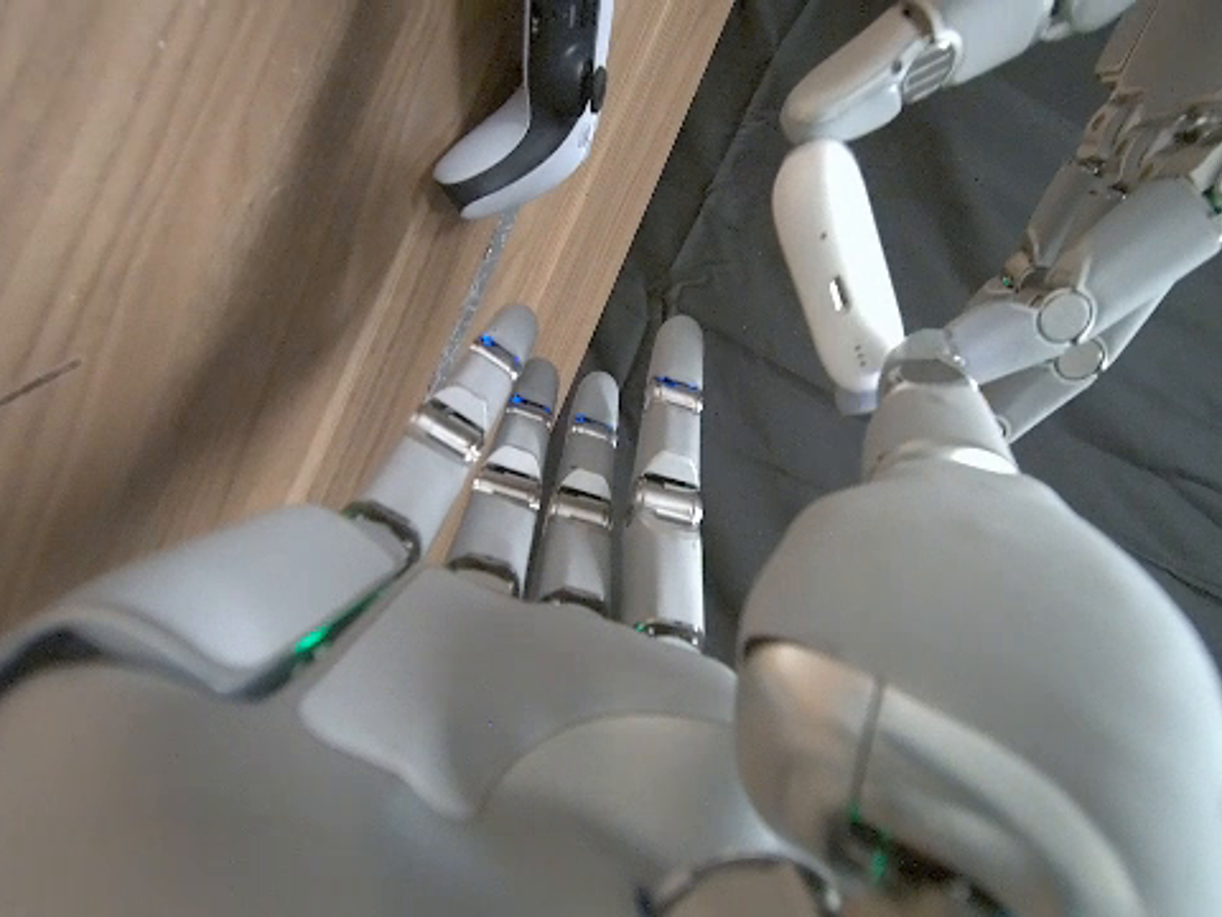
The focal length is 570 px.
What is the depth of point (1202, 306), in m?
0.60
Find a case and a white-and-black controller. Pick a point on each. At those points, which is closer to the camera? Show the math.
Case: pixel (833, 263), depth ≈ 13.3 cm
White-and-black controller: pixel (533, 105), depth ≈ 25.5 cm
Depths: 13.3 < 25.5
Answer: case
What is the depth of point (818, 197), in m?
0.13
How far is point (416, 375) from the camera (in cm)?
31.3
